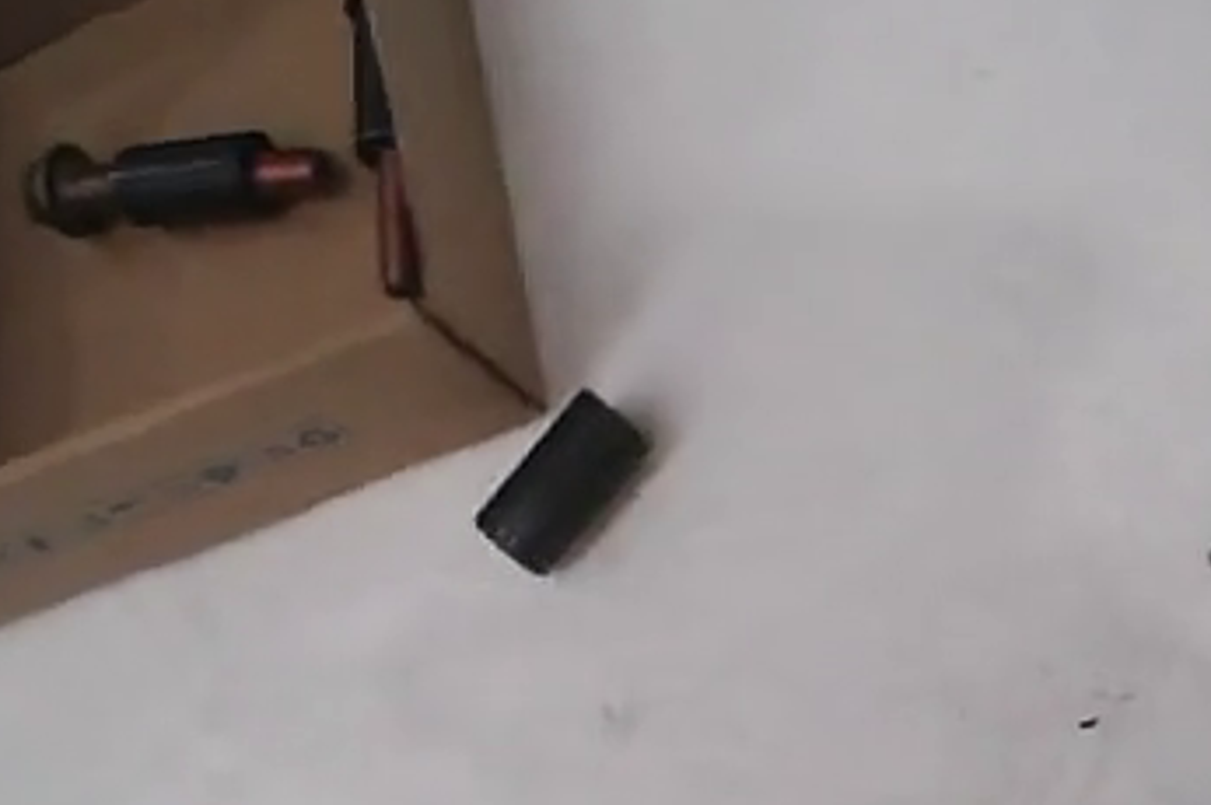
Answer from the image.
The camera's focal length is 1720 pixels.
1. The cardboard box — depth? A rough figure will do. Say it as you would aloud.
thirteen inches
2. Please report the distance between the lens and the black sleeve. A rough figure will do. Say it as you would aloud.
twelve inches
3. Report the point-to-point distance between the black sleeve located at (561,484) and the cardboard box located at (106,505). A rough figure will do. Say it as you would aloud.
three inches
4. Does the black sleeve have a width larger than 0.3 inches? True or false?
true
